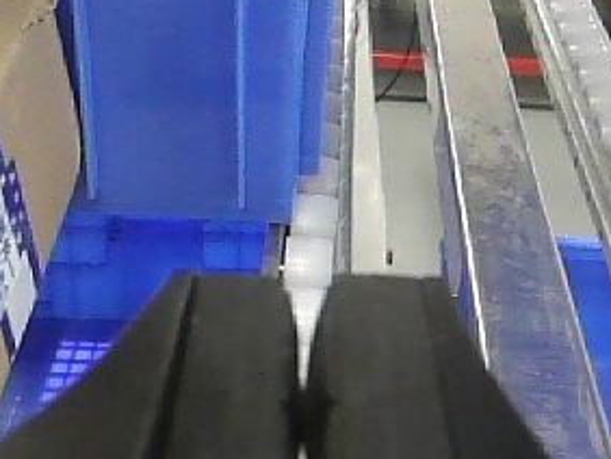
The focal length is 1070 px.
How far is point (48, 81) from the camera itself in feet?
1.304

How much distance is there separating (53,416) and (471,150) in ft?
1.405

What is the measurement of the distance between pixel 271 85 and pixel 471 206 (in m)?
0.101

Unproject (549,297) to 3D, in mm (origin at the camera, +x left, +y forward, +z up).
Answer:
(-93, 419, -26)

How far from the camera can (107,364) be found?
9.8 cm

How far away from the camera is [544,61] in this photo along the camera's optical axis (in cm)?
68.9

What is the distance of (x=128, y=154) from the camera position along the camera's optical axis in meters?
0.458

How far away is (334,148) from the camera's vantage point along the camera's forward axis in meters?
0.551

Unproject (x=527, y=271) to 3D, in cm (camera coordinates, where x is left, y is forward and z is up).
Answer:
(-8.8, 43.1, -1.6)

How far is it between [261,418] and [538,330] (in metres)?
0.325

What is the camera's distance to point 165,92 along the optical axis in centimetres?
43.6

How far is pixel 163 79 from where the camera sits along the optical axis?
1.415 feet

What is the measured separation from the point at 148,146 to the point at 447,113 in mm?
159

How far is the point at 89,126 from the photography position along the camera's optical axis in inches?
17.40

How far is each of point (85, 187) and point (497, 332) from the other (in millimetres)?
188

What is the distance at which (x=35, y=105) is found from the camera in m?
0.385

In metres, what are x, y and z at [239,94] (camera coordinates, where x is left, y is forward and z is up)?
(0.027, 0.433, 0.055)
